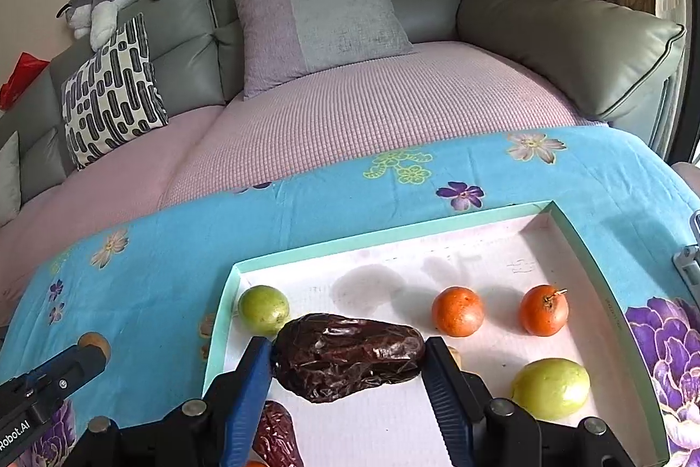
how long the large glossy dark date at [348, 363] in real life
Write numbers in words.
five centimetres
Compute the norm of the vector from the smaller date at [279, 438] to the large glossy dark date at [348, 363]. Write numbers in words.
twelve centimetres
Determine whether the large glossy dark date at [348, 363] is narrower than 1 centimetre. (yes/no)
no
What is the distance between the camera and the green fruit? Write numbers in words.
twenty-four centimetres
